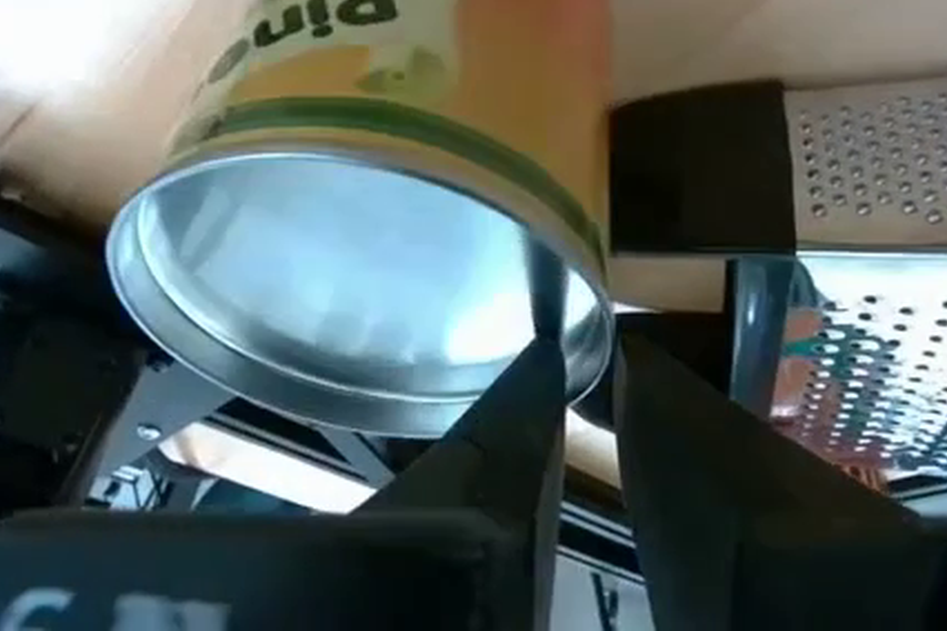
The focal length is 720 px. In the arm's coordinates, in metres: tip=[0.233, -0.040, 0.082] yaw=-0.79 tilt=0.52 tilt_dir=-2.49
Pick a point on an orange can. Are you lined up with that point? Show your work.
Orange can: at (401, 121)
Spot straight below the gripper: (588, 25)
Error right in the picture ≈ -0.025 m
Error up in the picture ≈ 0.039 m, after correcting for the viewing angle (in raw pixels, the point is below the landing spot)
Picture right, in the arm's axes = (cos(yaw), sin(yaw)) = (cos(-0.79), sin(-0.79)) = (0.704, -0.710)
Picture up, in the arm's axes = (-sin(yaw), cos(yaw)) = (0.710, 0.704)
Move = error right * picture right + error up * picture up = -0.025 * (0.704, -0.710) + 0.039 * (0.710, 0.704) = (0.010, 0.045) m
New position = tip + move = (0.233, -0.040) + (0.010, 0.045) = (0.243, 0.005) m
Distance to move = sqrt(0.010^2 + 0.045^2) = 0.046 m
Lined up (within 0.02 m)? 0.046 >= 0.02, so no
